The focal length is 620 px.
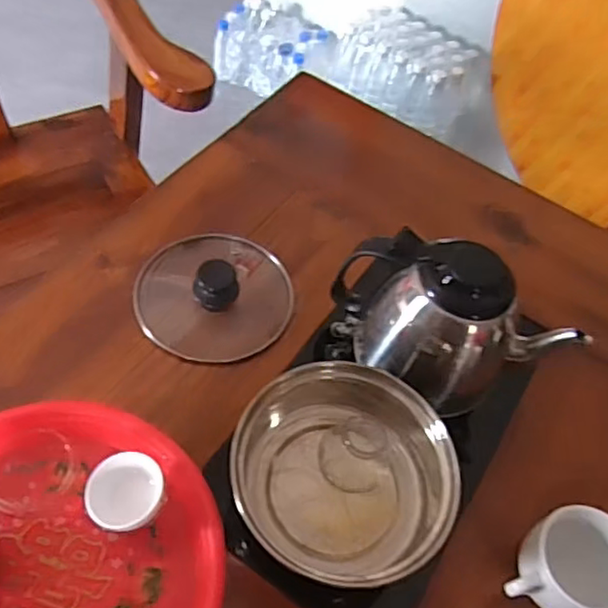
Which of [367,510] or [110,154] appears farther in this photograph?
[110,154]

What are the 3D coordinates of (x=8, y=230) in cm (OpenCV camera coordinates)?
(-50.4, -12.6, 105.6)

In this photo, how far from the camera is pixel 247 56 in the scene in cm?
187.4

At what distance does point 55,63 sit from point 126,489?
2.105 meters

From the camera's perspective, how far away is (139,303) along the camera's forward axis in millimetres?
599

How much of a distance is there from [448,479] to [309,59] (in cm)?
158.8

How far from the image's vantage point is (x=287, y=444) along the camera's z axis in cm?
50.6

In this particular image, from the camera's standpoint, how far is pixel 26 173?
114.9 centimetres

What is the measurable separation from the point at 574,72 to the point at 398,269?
120.2 centimetres

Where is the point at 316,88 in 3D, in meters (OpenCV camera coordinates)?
(0.017, -0.291, 0.837)

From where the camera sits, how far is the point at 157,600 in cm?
45.6

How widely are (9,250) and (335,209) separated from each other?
0.604 metres

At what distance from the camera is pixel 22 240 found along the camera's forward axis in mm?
1036

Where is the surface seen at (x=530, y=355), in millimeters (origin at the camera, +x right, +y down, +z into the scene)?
(185, 42, 508)

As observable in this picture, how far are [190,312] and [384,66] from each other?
1.166 m

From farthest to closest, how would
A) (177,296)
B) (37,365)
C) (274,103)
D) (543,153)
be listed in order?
(543,153), (274,103), (177,296), (37,365)

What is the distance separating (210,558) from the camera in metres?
0.455

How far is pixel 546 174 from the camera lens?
1.627 m

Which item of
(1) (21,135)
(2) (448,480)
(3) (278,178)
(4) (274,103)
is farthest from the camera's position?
(1) (21,135)

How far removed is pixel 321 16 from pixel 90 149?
3.337 ft

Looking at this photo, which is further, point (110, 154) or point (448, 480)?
point (110, 154)

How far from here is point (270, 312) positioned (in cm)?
61.9

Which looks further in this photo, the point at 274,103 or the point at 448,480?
the point at 274,103
